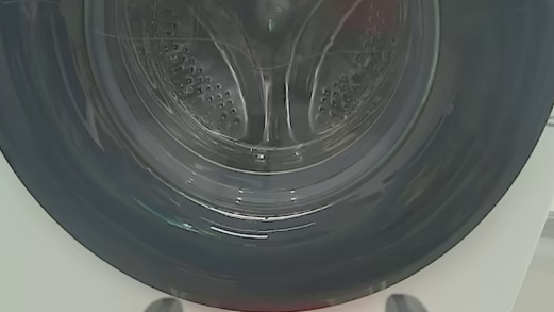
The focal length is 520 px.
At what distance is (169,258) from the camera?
1.656 feet

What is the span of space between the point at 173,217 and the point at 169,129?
8.7 centimetres

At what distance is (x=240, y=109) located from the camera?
534 mm

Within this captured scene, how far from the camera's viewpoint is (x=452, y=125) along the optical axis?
47.0 cm

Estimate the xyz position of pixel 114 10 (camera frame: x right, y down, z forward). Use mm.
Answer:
(-143, -127, 484)

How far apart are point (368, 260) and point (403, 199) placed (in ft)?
0.220

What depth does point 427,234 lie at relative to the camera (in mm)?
479

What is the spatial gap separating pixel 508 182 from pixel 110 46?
0.378 m

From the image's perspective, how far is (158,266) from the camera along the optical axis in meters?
0.505

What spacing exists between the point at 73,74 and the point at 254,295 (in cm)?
26.5

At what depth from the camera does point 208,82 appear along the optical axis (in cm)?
52.6

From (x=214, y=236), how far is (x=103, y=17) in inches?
8.71

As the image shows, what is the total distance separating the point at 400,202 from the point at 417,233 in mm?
33

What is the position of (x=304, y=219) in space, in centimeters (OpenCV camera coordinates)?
(2.8, 6.3, 50.4)

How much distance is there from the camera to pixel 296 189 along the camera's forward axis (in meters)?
0.534

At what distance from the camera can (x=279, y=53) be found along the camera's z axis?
0.519 metres

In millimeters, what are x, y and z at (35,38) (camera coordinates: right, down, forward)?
(-202, -97, 453)

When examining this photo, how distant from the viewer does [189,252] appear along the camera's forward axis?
1.659 feet
